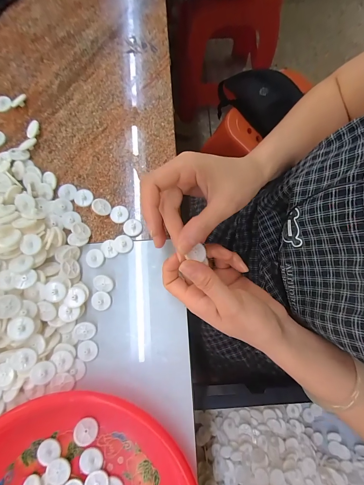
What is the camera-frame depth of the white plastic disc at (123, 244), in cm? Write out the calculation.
Opposite edges: (113, 244), (133, 244)
Physical span across the line of sight ≈ 2.4 cm
Span in the image = 133 - 113 = 20 px
Focal length ≈ 230 px
Depth = focal length * physical span / span in the image = 230 * 2.4 / 20 = 27.6 cm
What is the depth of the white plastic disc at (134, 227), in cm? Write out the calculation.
Opposite edges: (122, 228), (142, 228)
Physical span across the line of sight ≈ 2.4 cm
Span in the image = 142 - 122 = 20 px
Depth = focal length * physical span / span in the image = 230 * 2.4 / 20 = 27.6 cm
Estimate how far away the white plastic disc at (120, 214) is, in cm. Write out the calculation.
Opposite edges: (109, 214), (129, 214)
Physical span across the line of sight ≈ 2.3 cm
Span in the image = 129 - 109 = 20 px
Depth = focal length * physical span / span in the image = 230 * 2.3 / 20 = 26.4 cm
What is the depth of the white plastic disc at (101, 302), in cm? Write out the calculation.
Opposite edges: (90, 301), (111, 301)
Physical span across the line of sight ≈ 2.3 cm
Span in the image = 111 - 90 = 21 px
Depth = focal length * physical span / span in the image = 230 * 2.3 / 21 = 25.2 cm
